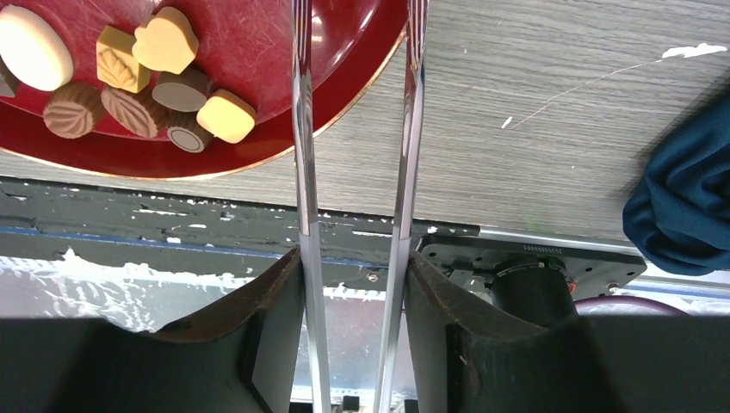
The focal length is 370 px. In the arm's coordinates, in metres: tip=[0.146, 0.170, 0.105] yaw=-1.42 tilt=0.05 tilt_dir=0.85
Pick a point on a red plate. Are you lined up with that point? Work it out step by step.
Red plate: at (242, 27)
Going straight down, the gripper lands at: (360, 115)
Error right in the picture ≈ -0.056 m
Error up in the picture ≈ 0.051 m
Picture right, in the arm's axes = (cos(yaw), sin(yaw)) = (cos(-1.42), sin(-1.42)) = (0.150, -0.989)
Picture up, in the arm's axes = (-sin(yaw), cos(yaw)) = (0.989, 0.150)
Move = error right × picture right + error up × picture up = -0.056 × (0.150, -0.989) + 0.051 × (0.989, 0.150) = (0.042, 0.063) m
New position = tip + move = (0.146, 0.170) + (0.042, 0.063) = (0.188, 0.233) m
Length of the move = √(0.042² + 0.063²) = 0.076 m
Lined up (within 0.02 m)? 0.076 ≥ 0.02, so no
